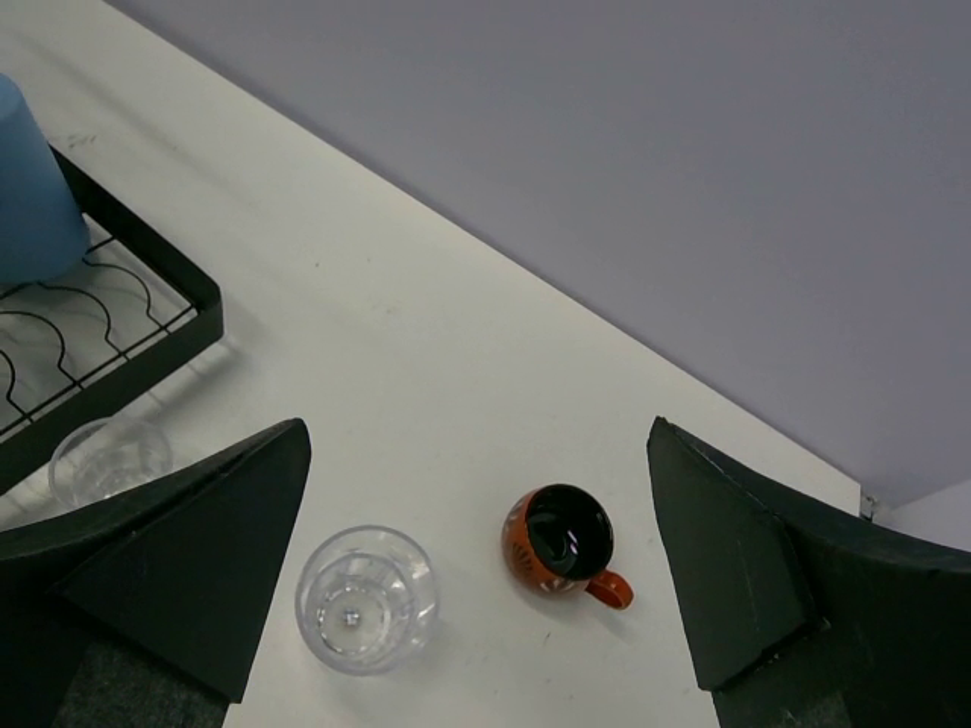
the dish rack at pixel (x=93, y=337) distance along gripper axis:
22.3 centimetres
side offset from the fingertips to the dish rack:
left 31.0 centimetres
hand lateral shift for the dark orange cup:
right 5.3 centimetres
